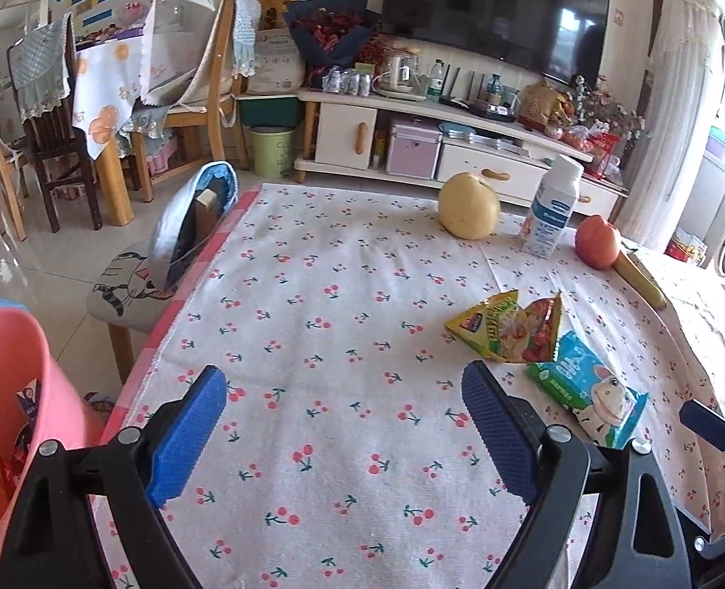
Depth to the point at [427, 532], please.
A: 14.9 centimetres
B: 28.7 centimetres

A

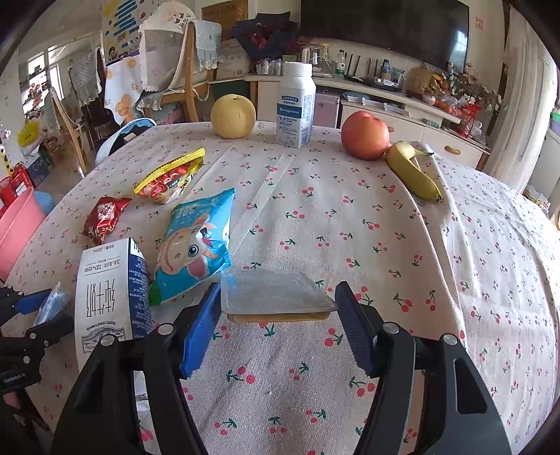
Depth to the point at [333, 386], please.
A: 5.0 centimetres
B: 10.7 centimetres

B

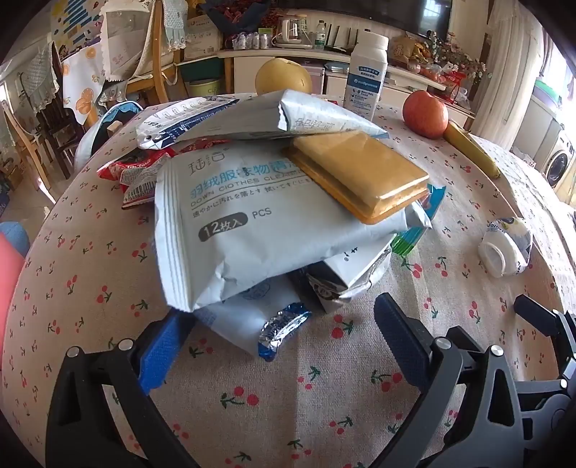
Depth to the point at [270, 392], please.
A: 5.8 centimetres
B: 3.9 centimetres
C: 8.8 centimetres

C

